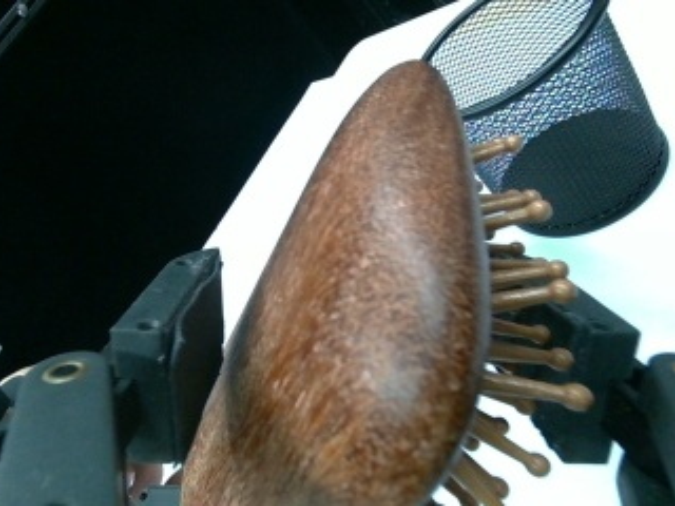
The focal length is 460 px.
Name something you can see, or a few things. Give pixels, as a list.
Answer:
- mesh cup (553, 117)

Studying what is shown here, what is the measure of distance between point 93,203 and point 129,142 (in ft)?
0.611

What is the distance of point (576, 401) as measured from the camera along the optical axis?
6.7cm

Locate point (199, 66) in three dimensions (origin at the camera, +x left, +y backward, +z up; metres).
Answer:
(0.392, -1.274, 0.529)

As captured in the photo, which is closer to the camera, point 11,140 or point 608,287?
point 608,287

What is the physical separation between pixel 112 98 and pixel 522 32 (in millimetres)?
1157

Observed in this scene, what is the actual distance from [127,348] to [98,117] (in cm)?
124.8

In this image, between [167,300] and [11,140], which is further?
[11,140]

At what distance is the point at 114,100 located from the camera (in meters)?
1.138

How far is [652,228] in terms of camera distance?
0.708ft

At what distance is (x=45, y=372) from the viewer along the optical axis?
0.064 m

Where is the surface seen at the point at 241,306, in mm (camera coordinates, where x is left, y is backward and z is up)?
(91, -429, -51)

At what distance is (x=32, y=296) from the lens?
108.8 cm

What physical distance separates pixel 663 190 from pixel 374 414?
22.8 centimetres

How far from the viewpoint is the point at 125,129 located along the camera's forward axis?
3.832 ft

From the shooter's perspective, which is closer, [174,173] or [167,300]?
[167,300]

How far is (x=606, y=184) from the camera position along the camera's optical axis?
0.716 feet

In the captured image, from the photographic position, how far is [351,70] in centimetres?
55.7
